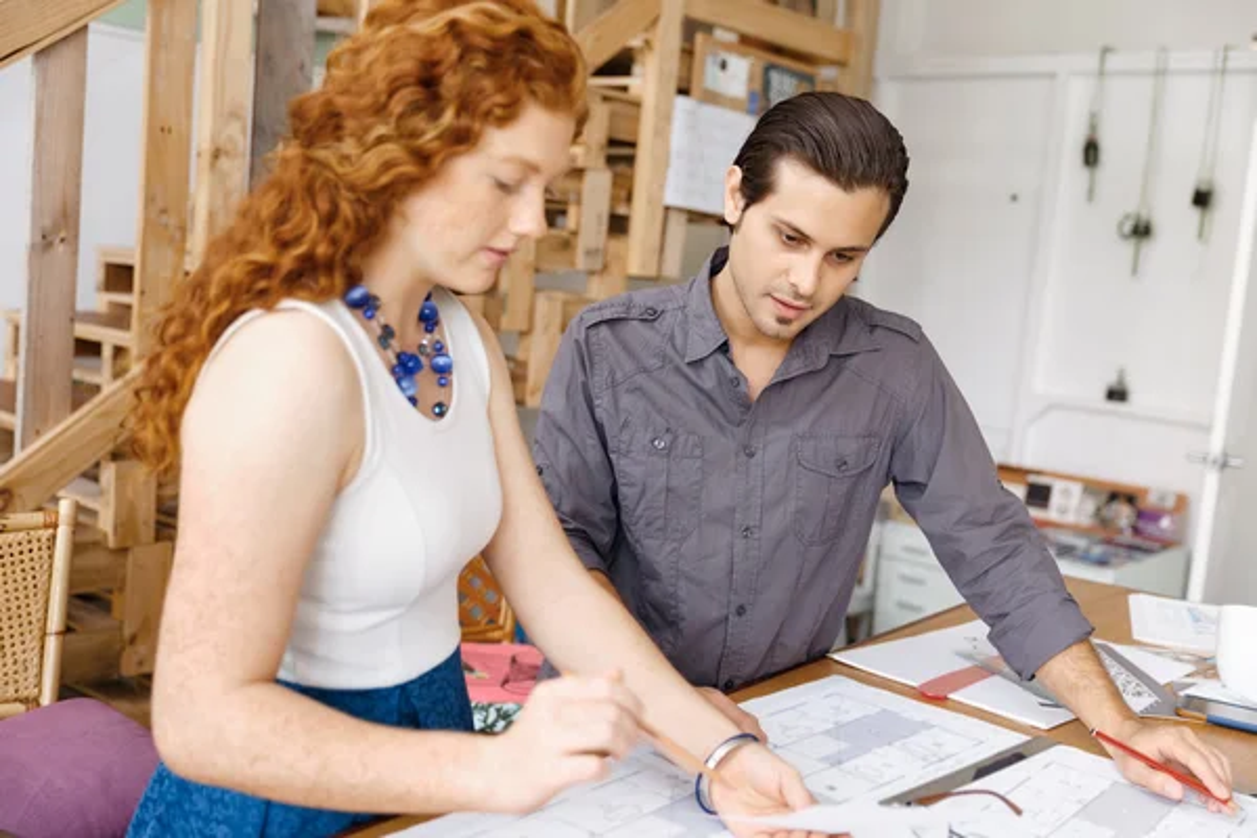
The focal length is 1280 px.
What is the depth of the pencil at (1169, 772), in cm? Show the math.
Edges: (1093, 730), (1229, 803)
Real size across the view ≈ 17.3 cm
Size in the image = √((1229 - 1093)² + (803 - 730)²) = 154 px
Distance from the camera = focal length × real size / size in the image = 1280 × 17.3 / 154 = 143.8 cm
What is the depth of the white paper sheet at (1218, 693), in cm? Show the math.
Edges: (1180, 691), (1256, 705)
Real size across the view ≈ 10.9 cm
Size in the image = √((1256 - 1180)² + (705 - 691)²) = 77 px
Distance from the camera = focal length × real size / size in the image = 1280 × 10.9 / 77 = 181.2 cm
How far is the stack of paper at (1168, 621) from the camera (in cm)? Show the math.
Edges: (1129, 617), (1216, 632)
Real size across the view ≈ 15.4 cm
Size in the image = √((1216 - 1129)² + (632 - 617)²) = 88 px
Distance from the camera = focal length × real size / size in the image = 1280 × 15.4 / 88 = 224.0 cm
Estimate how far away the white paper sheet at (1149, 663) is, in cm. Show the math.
Edges: (1103, 643), (1188, 674)
Real size across the view ≈ 14.1 cm
Size in the image = √((1188 - 1103)² + (674 - 643)²) = 90 px
Distance from the camera = focal length × real size / size in the image = 1280 × 14.1 / 90 = 200.5 cm
